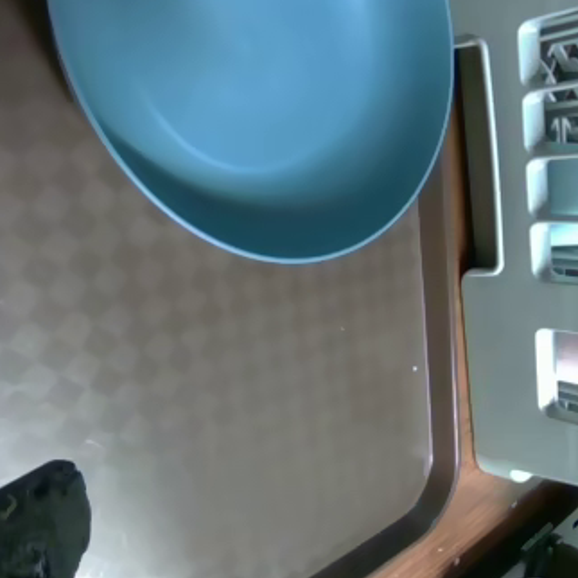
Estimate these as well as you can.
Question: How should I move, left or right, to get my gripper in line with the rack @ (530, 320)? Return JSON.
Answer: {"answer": "right"}

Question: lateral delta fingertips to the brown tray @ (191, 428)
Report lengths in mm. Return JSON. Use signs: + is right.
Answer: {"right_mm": -79}

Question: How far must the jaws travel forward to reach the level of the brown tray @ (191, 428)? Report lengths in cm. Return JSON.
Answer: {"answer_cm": 15.3}

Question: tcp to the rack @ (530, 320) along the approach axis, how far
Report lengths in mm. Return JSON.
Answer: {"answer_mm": 265}

